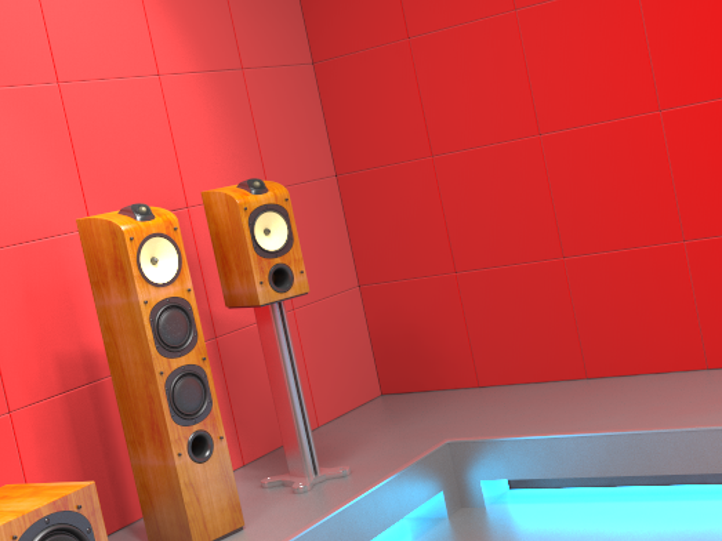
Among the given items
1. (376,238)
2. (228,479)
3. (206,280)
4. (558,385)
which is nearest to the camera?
(228,479)

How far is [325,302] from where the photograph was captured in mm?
5215

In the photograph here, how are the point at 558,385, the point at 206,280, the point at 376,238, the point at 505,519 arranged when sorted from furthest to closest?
the point at 376,238 → the point at 558,385 → the point at 206,280 → the point at 505,519

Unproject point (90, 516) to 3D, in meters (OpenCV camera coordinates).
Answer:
(-0.70, 0.64, 3.21)

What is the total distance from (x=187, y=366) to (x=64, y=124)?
100 centimetres

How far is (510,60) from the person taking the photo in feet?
15.9

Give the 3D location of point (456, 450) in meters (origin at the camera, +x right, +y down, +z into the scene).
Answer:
(0.34, 0.64, 4.37)

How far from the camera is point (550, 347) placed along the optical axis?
499 centimetres

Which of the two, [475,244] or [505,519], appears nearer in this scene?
[505,519]

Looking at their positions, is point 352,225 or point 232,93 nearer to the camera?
point 232,93

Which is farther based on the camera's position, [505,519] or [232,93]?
[232,93]

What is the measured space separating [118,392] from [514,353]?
6.26 ft

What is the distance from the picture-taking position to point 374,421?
196 inches

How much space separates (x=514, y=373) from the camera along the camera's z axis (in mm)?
5098

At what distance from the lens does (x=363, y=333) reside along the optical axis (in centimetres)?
543

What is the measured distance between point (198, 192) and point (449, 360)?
53.5 inches

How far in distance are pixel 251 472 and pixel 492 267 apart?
132 centimetres

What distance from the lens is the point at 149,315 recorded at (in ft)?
11.9

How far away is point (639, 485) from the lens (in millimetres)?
4230

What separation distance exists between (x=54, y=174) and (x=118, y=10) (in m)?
0.72

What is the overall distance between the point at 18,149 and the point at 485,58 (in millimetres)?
1919

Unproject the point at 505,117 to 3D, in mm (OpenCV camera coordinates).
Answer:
(583, -613, 4905)

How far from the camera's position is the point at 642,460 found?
3.99 meters
